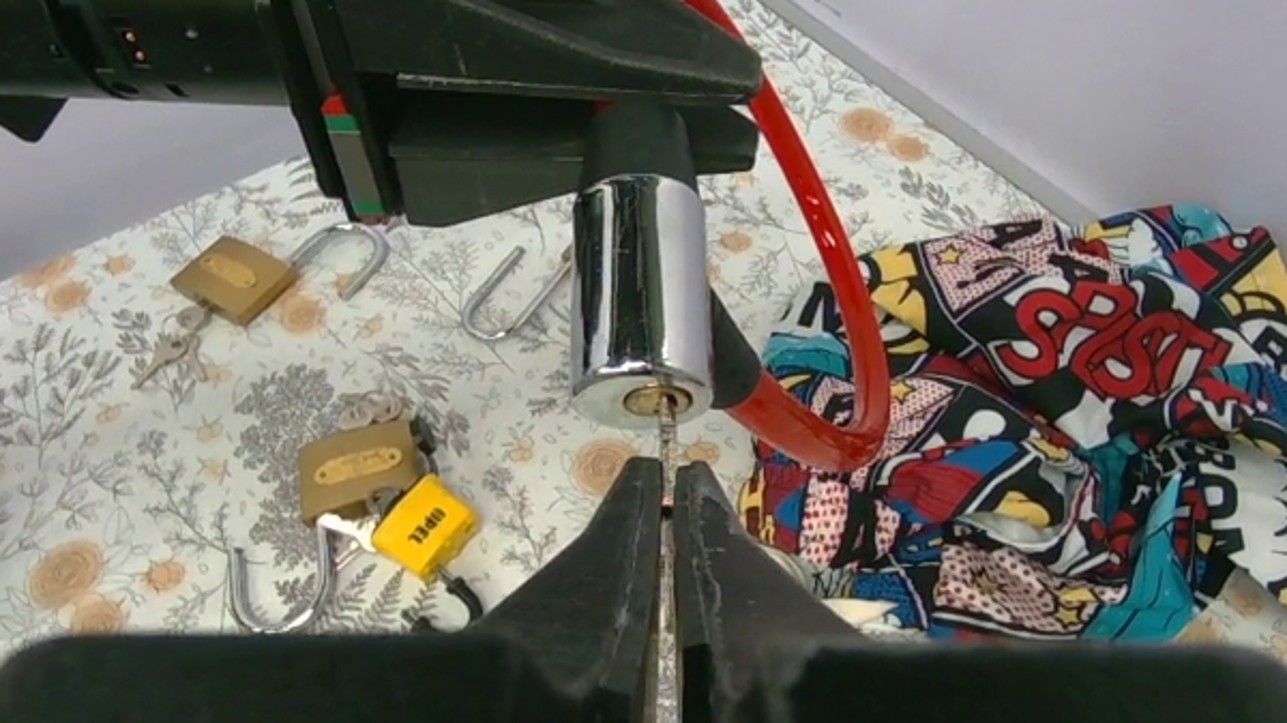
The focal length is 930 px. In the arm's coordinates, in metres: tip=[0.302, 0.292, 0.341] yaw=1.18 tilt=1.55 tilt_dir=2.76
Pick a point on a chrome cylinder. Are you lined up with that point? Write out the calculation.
Chrome cylinder: pixel (642, 357)
Where the gripper would land, going straight down: below the picture
Offset right in the picture: about -0.004 m
Offset up in the picture: about 0.015 m
Picture right, in the arm's axes = (cos(yaw), sin(yaw)) = (cos(1.18), sin(1.18)) = (0.381, 0.925)
Picture up, in the arm's axes = (-sin(yaw), cos(yaw)) = (-0.925, 0.381)
Move = offset right * picture right + offset up * picture up = -0.004 * (0.381, 0.925) + 0.015 * (-0.925, 0.381) = (-0.015, 0.002) m
Goal = tip + move = (0.302, 0.292) + (-0.015, 0.002) = (0.287, 0.294) m
Distance to move = sqrt((-0.015)^2 + 0.002^2) = 0.015 m
Lined up (within 0.02 m)? 0.015 < 0.02, so yes
